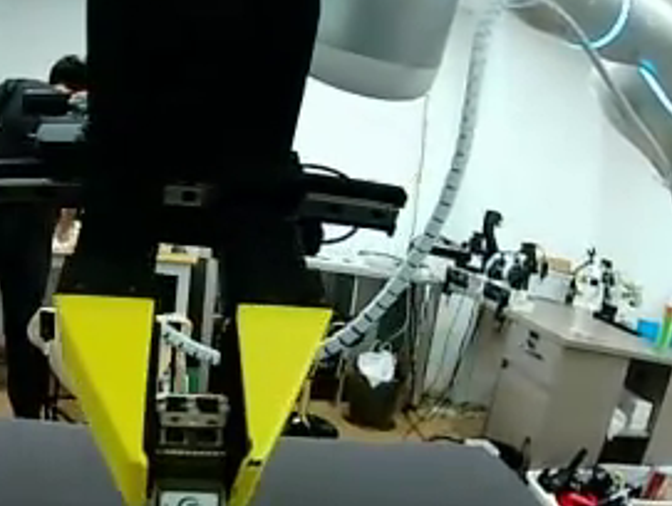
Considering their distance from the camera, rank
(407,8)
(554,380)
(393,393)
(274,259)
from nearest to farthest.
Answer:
(274,259)
(407,8)
(554,380)
(393,393)

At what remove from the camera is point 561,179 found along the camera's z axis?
3.193m

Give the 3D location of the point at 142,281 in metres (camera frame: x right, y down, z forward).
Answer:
(-0.042, 0.006, 0.109)

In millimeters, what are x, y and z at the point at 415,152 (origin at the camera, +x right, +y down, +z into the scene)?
(487, -603, 3062)

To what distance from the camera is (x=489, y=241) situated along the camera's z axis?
7.652 ft

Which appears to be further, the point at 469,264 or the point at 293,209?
the point at 469,264

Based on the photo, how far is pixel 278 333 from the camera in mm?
108

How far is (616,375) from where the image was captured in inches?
72.11

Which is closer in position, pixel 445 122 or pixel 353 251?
pixel 353 251

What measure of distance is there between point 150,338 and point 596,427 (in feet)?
7.051

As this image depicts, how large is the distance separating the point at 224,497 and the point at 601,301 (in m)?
3.135

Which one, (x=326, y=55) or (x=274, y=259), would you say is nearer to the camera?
(x=274, y=259)

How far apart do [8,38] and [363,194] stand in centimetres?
324.3

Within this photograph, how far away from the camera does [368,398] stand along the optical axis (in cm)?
245.8

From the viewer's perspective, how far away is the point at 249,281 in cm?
11.9

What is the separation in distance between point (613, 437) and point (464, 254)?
1.079 m

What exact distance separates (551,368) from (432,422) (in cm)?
100.5

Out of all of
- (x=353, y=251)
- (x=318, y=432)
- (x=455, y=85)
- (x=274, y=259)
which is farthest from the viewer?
(x=455, y=85)

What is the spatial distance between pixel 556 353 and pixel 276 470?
1.554 metres

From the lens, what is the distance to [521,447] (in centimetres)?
185.5

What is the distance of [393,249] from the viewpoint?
3.078 m

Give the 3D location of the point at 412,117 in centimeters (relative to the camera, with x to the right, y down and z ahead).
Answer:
(48.6, -81.1, 304.6)

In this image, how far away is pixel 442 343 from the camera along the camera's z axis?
2805 mm
